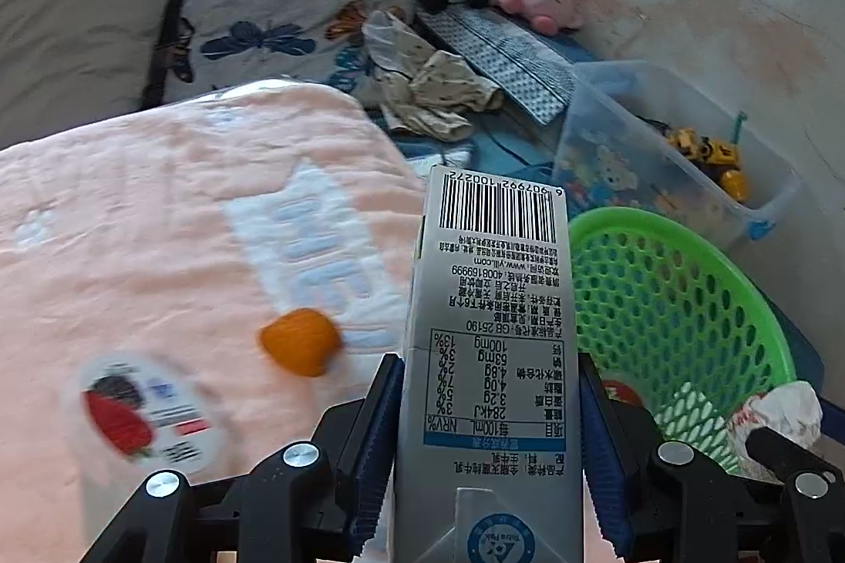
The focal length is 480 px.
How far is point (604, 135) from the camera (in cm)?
80.3
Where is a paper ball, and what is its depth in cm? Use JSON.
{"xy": [778, 409], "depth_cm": 18.8}
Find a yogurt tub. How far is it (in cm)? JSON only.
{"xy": [146, 409], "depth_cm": 17.2}
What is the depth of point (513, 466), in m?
0.092
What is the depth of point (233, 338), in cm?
25.7
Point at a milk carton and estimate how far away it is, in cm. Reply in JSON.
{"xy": [489, 378], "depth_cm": 10.2}
